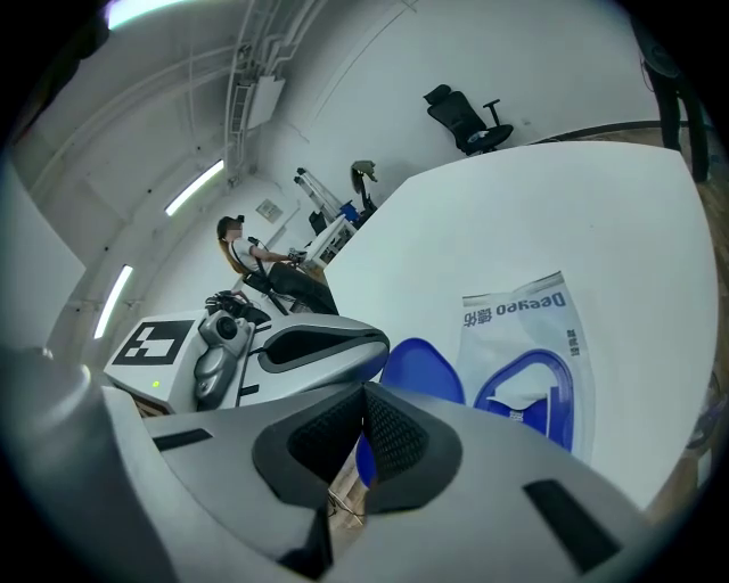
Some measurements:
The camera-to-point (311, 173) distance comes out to 2.79 metres.
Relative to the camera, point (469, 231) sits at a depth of 0.25 metres.
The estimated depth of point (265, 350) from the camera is 0.12 metres.
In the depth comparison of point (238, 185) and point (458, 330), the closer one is point (458, 330).
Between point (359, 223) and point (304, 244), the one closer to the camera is point (359, 223).
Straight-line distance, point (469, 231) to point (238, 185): 4.49 metres.
